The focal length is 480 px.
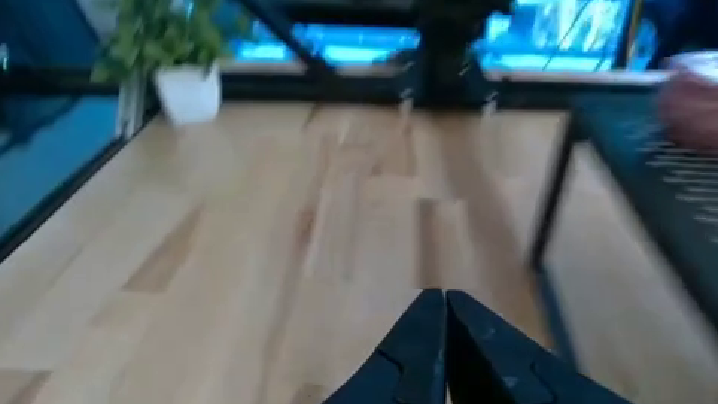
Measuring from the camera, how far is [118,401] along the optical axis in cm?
28.0

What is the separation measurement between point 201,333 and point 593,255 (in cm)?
30.2

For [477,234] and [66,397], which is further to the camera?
[477,234]

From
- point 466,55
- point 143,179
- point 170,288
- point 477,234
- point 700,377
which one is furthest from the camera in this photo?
point 466,55

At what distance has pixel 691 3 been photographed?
2373 mm

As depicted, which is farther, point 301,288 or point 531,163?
point 531,163

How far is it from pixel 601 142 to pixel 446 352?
0.703 ft

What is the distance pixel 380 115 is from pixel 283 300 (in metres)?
0.339

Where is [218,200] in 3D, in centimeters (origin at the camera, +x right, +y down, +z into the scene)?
(-12.7, -0.1, 45.6)

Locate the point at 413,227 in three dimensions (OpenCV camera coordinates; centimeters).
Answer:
(4.8, 2.2, 41.7)

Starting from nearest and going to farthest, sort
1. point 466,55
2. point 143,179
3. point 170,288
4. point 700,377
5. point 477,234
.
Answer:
point 700,377 < point 170,288 < point 477,234 < point 143,179 < point 466,55

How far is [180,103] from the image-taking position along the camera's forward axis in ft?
1.893

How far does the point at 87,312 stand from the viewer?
1.119 feet

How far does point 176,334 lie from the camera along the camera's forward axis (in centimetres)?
32.1

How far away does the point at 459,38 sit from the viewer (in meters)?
0.593

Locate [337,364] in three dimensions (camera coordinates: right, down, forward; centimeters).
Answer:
(-1.3, 10.0, 29.6)

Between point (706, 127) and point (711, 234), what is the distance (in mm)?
78

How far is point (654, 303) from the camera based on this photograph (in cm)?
32.9

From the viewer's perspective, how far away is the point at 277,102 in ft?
2.153

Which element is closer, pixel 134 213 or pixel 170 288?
pixel 170 288

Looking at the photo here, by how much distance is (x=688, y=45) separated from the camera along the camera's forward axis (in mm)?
2521

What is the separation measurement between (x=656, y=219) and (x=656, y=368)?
0.151m

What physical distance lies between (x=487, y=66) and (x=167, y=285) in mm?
540
